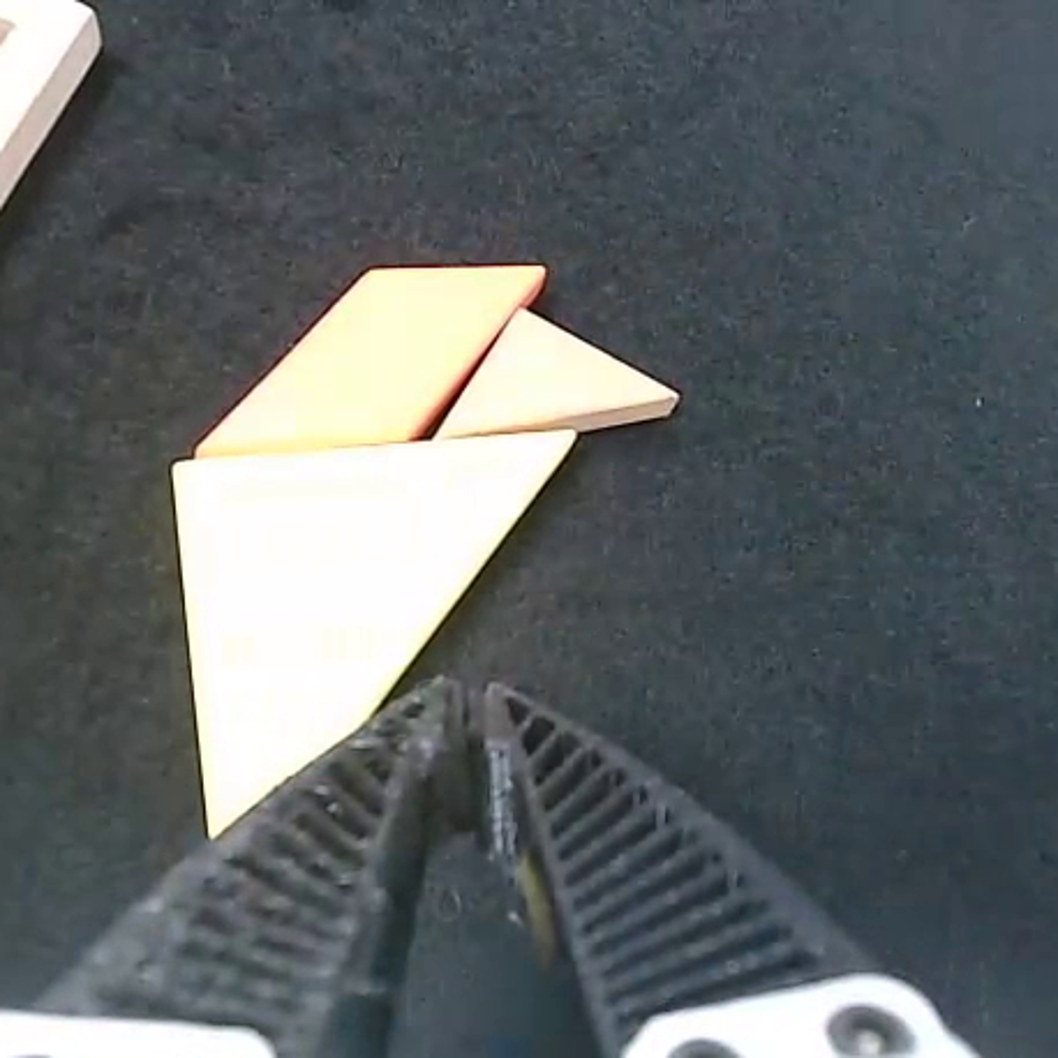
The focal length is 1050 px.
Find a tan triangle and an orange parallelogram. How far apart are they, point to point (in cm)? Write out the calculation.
Tan triangle: at (555, 382), depth ≈ 19.3 cm
Orange parallelogram: at (370, 359), depth ≈ 18.7 cm
Gap in the image plane ≈ 3.3 cm
Depth gap = 19.3 − 18.7 = 0.6 cm
Distance = √(gap in the image plane² + depth gap²) = √(3.3² + 0.6²) = 3.4 cm
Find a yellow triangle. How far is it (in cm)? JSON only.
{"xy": [336, 578], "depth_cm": 17.0}
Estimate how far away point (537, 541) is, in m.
0.183
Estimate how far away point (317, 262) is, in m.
0.192
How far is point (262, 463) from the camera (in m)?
0.174
